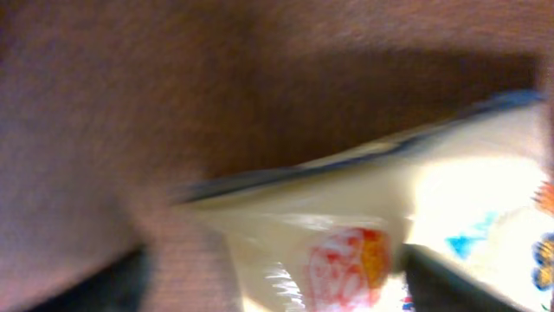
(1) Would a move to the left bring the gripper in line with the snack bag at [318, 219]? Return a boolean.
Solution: false
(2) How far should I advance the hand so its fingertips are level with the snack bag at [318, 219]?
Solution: 0.5 centimeters
